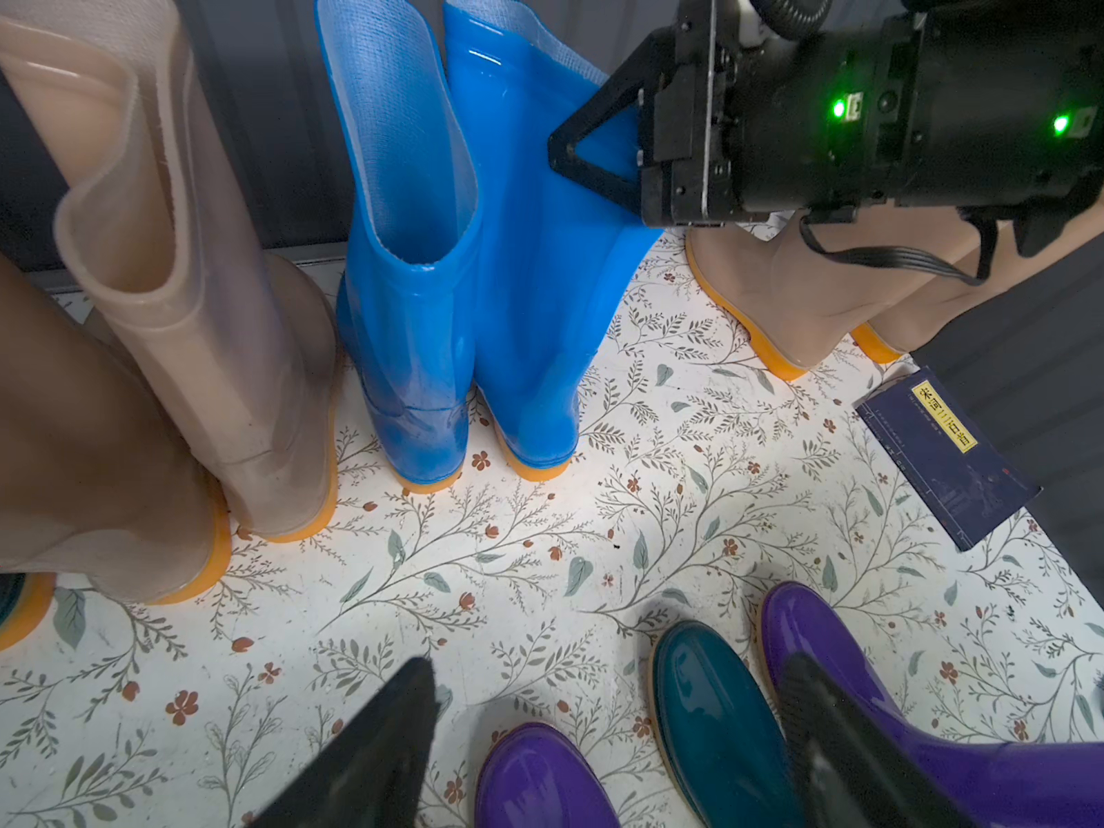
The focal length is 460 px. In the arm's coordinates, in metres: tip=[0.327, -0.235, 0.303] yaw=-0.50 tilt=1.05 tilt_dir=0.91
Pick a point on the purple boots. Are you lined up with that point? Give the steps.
Purple boots: at (546, 782)
Where the gripper would land if lowered straight down: (495, 710)
Offset right in the picture ≈ 0.032 m
Offset up in the picture ≈ -0.036 m
Picture right, in the arm's axes = (cos(yaw), sin(yaw)) = (cos(-0.50), sin(-0.50)) = (0.878, -0.479)
Picture up, in the arm's axes = (-sin(yaw), cos(yaw)) = (0.479, 0.878)
Move = offset right · picture right + offset up · picture up = 0.032 · (0.878, -0.479) + (-0.036) · (0.479, 0.878) = (0.011, -0.047) m
Goal = tip + move = (0.327, -0.235) + (0.011, -0.047) = (0.338, -0.282) m
Distance to move = √(0.011² + (-0.047)²) = 0.048 m
Lined up (within 0.02 m)? 0.048 ≥ 0.02, so no
